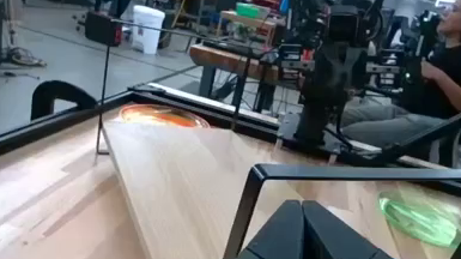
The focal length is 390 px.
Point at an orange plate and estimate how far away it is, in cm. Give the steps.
Location: (140, 113)
Edges: (120, 112), (202, 119)
Size in the image = sqrt((202 - 120)^2 + (119 - 112)^2) = 82 px
True size ≈ 15.6 cm
Distance from the camera = focal length * true size / size in the image = 390 * 15.6 / 82 = 74.2 cm
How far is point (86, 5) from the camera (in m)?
4.69
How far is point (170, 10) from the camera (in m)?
4.66
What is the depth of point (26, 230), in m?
0.36
